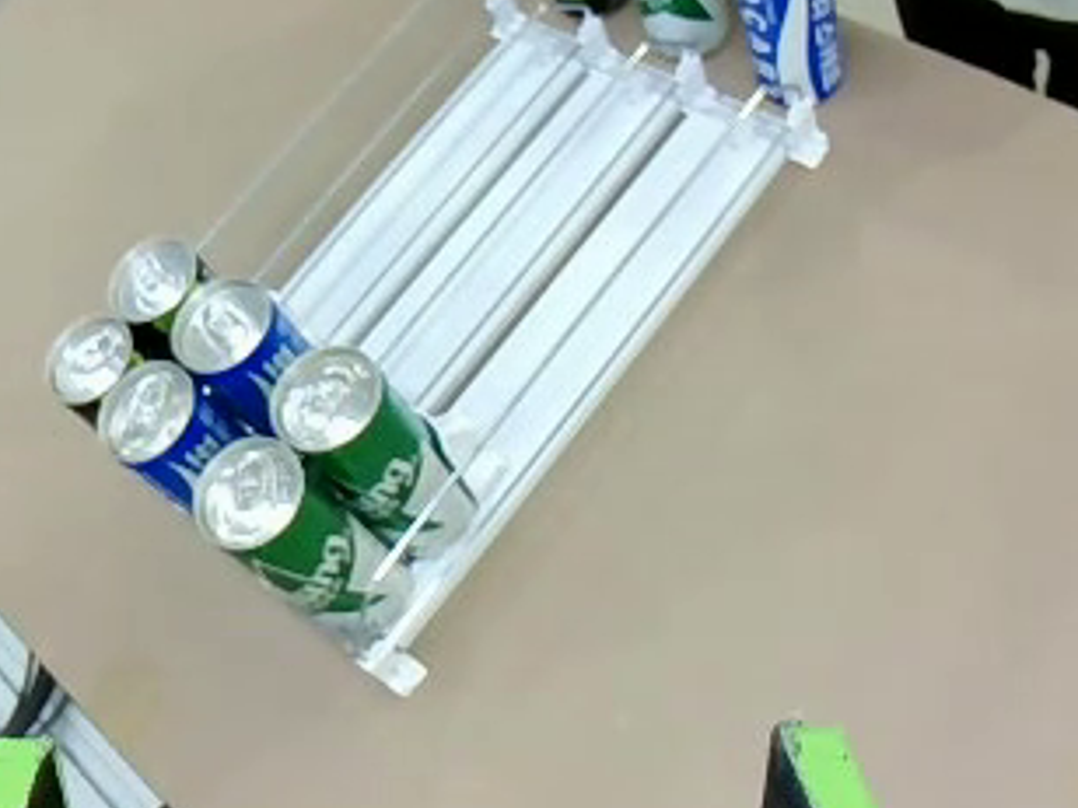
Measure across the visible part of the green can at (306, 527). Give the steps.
Real span ≈ 4.6 cm
Opposite edges: (259, 574), (334, 502)
Span in pixels = sqrt((334 - 259)^2 + (574 - 502)^2) = 104 px
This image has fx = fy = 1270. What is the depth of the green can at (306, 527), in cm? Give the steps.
Depth = focal length * real span / span in pixels = 1270 * 4.6 / 104 = 56.2 cm
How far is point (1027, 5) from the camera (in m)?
0.882
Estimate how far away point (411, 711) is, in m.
0.614
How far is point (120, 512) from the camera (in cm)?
73.7
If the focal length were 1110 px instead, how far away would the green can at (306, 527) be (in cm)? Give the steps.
Depth = focal length * real span / span in pixels = 1110 * 4.6 / 104 = 49.1 cm
